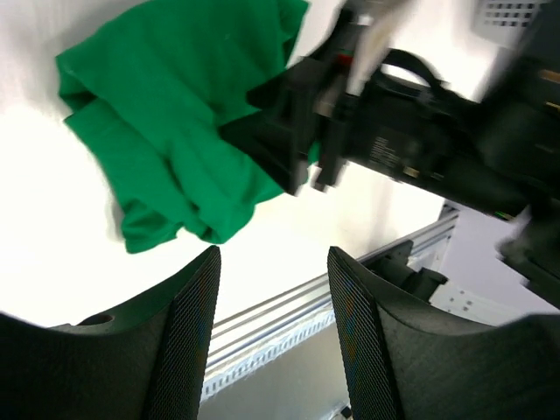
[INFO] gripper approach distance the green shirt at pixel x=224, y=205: 12 cm
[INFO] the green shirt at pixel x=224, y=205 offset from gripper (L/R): left 5 cm
